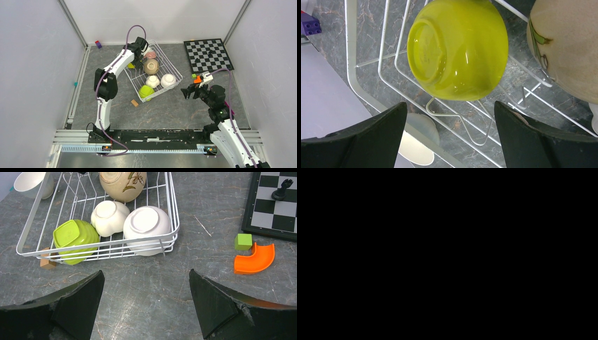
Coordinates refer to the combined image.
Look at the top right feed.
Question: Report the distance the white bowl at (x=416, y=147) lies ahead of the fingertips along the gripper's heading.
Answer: Roughly 25 mm

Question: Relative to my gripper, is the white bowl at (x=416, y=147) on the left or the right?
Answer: Left

